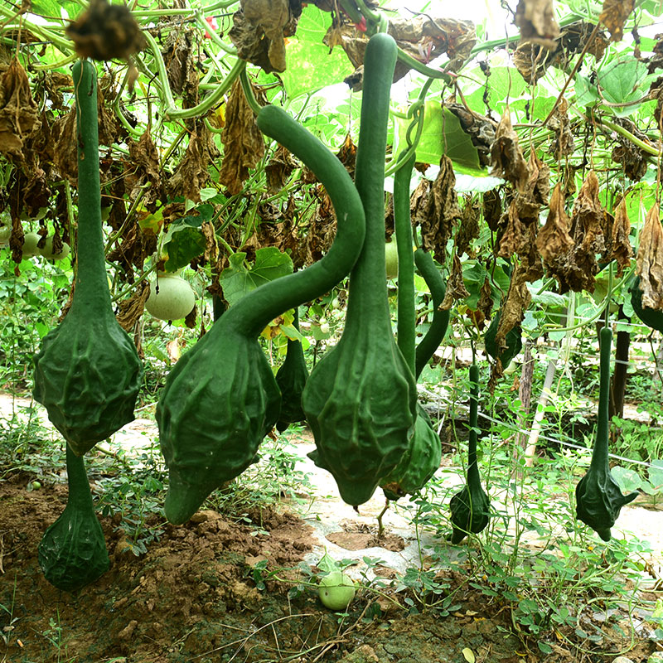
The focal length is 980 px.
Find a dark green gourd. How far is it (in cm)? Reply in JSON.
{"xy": [365, 348], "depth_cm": 93.9}
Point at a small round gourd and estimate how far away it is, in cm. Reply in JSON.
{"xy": [170, 297], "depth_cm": 208.3}
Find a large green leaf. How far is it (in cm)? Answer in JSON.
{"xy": [312, 56], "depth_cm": 142.1}
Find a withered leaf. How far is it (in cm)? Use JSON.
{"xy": [587, 229], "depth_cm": 141.1}
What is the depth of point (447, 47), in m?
1.154
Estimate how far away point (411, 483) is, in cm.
112.0
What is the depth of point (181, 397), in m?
0.971
